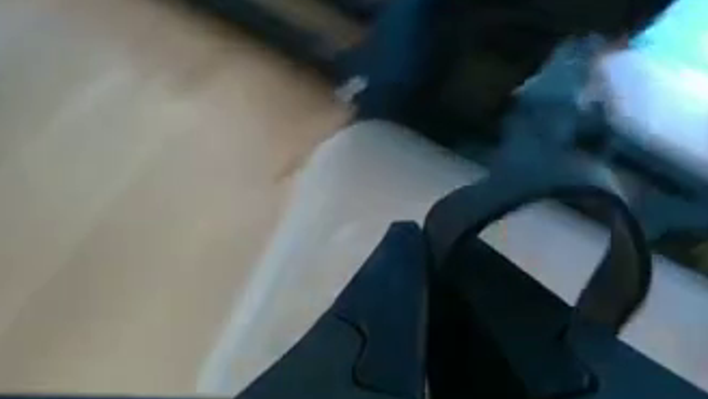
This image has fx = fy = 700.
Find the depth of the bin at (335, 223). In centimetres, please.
33.4

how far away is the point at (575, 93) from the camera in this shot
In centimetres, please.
39.0

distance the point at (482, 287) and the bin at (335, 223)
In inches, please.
9.9

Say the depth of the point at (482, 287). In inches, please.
3.2

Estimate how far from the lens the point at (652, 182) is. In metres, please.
0.387

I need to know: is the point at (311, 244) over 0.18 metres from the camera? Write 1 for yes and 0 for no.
1

